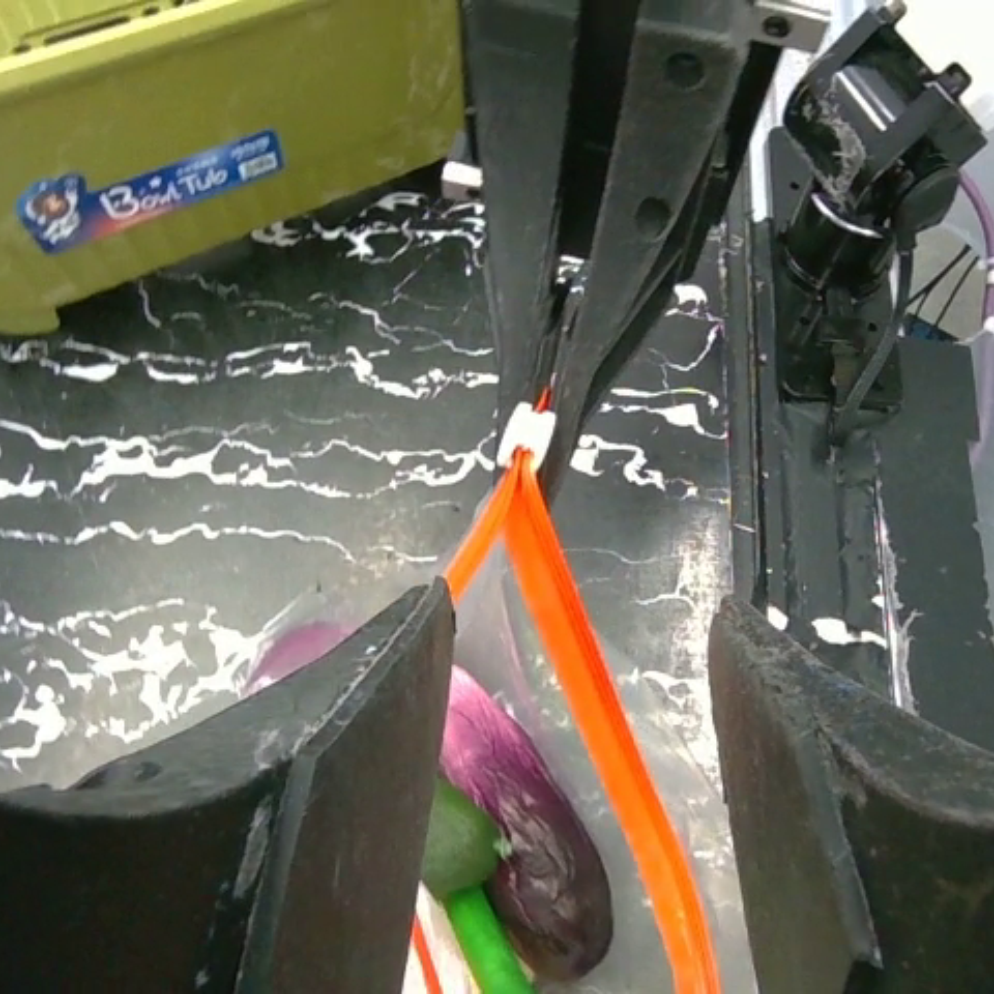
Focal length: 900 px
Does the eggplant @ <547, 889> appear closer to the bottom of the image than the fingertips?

yes

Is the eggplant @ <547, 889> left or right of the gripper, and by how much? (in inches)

0.5 in left

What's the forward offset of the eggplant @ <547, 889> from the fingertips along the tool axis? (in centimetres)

1.6 cm

